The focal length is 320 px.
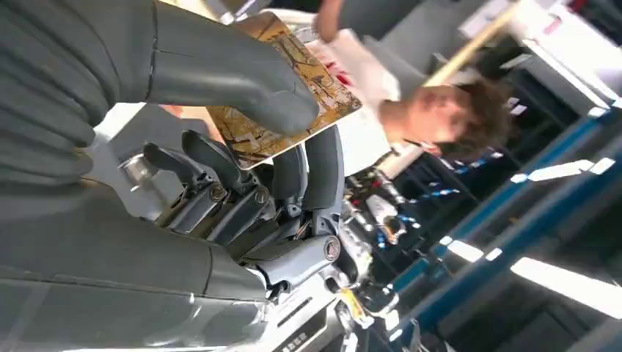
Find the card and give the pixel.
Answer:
(334, 97)

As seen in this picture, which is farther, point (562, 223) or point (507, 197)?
point (507, 197)

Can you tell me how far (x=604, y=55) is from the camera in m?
4.645

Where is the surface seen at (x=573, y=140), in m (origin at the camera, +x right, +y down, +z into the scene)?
(4.013, -0.585, 4.802)

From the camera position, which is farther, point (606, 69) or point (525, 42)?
point (606, 69)

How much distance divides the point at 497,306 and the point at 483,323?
0.778 feet

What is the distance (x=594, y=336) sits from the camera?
1.618 m

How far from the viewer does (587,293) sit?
2.058 m

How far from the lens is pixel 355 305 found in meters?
1.966

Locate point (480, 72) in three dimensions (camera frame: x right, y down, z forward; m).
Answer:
(1.483, -0.931, 2.773)

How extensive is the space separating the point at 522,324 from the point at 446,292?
86.2 cm

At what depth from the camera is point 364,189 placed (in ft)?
14.197

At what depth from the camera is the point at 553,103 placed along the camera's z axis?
16.545 ft

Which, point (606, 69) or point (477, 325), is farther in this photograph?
point (606, 69)

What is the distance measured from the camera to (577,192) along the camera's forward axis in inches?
136.81

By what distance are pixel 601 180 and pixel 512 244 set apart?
117.0 centimetres

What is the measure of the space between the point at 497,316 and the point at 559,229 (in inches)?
48.81

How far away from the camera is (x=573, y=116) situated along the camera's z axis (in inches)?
193.94
